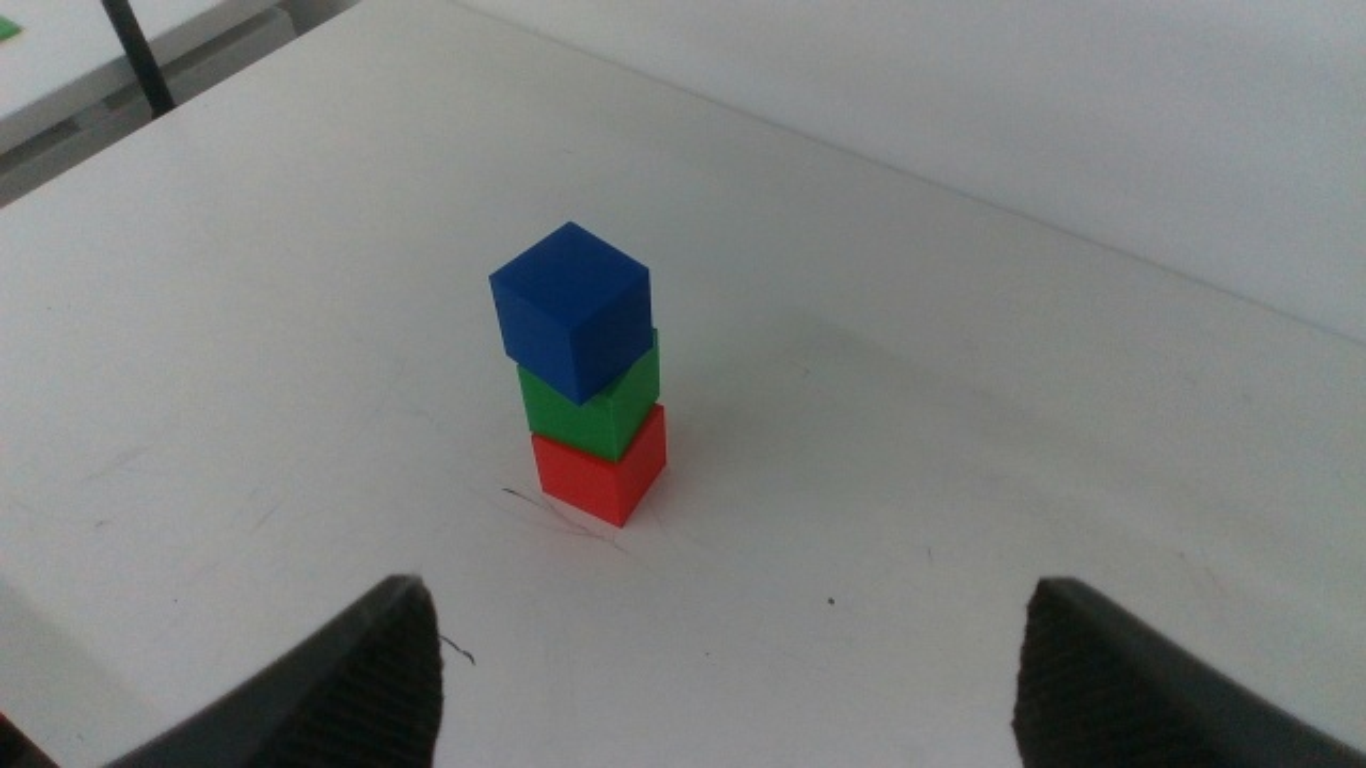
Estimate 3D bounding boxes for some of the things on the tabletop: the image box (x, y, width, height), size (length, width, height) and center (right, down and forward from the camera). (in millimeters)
- red cube: [531, 405, 135, 122], [67, 35, 50], [-40, 50, 503] mm

